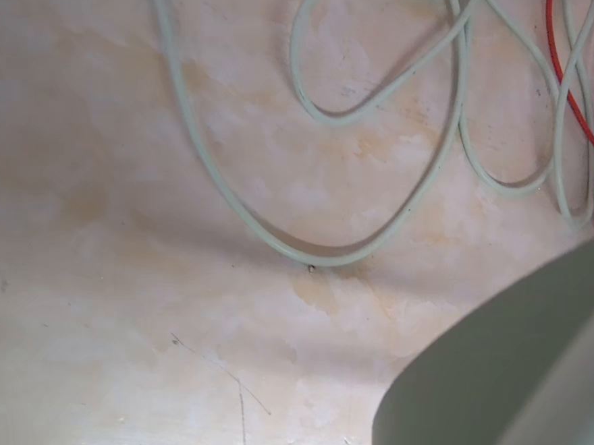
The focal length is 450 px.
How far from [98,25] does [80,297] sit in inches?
3.93

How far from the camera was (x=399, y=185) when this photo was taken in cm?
23.0

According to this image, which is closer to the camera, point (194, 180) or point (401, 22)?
point (194, 180)

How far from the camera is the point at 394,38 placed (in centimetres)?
23.3

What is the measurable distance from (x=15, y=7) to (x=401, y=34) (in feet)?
0.526

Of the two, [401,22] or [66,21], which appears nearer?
[66,21]

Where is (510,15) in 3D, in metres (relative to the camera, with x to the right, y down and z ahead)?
(0.122, -0.110, 0.250)

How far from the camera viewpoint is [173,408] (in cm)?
20.1

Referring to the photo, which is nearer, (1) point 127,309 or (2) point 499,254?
(1) point 127,309

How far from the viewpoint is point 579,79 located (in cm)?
26.2

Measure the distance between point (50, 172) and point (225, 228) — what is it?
2.61 inches

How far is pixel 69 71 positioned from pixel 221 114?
5.6cm

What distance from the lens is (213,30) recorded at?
213mm

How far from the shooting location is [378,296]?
22.5 cm

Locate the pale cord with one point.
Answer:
(356,96)

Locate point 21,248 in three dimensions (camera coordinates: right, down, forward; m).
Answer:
(-0.101, 0.011, 0.193)

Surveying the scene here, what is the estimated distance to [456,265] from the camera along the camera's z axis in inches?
9.29

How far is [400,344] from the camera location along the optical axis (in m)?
0.226
